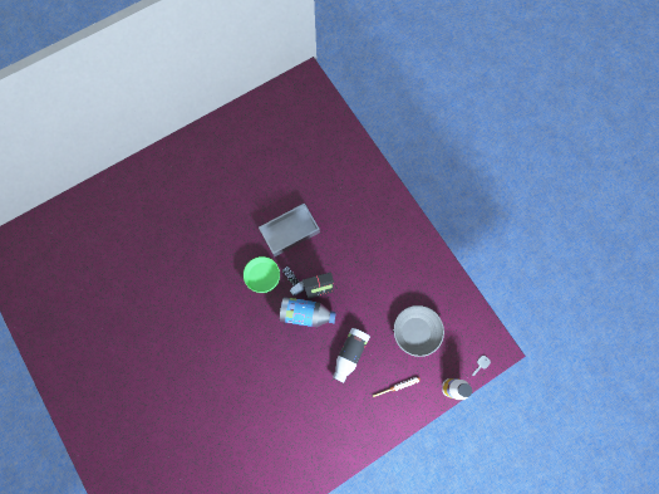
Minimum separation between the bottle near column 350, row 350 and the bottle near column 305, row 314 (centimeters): 4.4
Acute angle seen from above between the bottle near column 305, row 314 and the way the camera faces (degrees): 80
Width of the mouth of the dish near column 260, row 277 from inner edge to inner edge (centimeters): 8.9
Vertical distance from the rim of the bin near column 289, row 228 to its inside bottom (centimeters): 2.7
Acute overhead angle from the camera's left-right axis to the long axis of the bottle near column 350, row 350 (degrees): 64
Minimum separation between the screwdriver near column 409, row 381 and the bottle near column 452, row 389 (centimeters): 5.7
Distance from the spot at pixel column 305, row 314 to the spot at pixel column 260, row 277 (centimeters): 17.0
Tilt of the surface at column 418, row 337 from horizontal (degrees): 0
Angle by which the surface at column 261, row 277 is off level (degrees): 0
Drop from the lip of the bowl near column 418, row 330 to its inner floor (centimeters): 3.5
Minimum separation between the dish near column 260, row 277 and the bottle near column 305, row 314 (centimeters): 3.7
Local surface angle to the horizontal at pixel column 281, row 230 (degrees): 1
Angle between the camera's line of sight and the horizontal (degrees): 75
